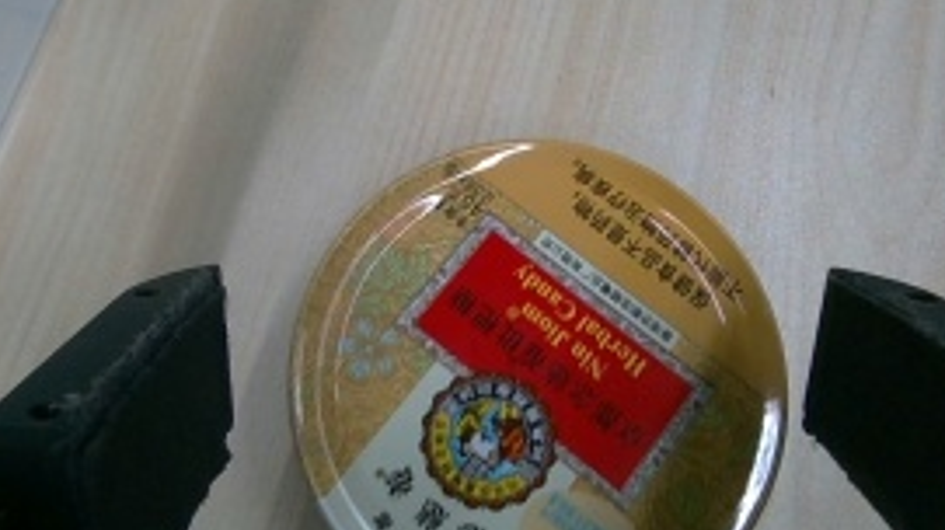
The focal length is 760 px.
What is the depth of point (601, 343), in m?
0.11
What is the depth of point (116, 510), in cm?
6.8
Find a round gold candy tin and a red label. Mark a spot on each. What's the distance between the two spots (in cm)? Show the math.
Round gold candy tin: pixel (538, 367), depth ≈ 10.7 cm
Red label: pixel (507, 319), depth ≈ 10.8 cm
Gap across the image ≈ 0.8 cm
Depth gap = 10.8 − 10.7 = 0.1 cm
Distance = √(gap across the image² + depth gap²) = √(0.8² + 0.1²) = 0.8 cm
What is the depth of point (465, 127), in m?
0.14
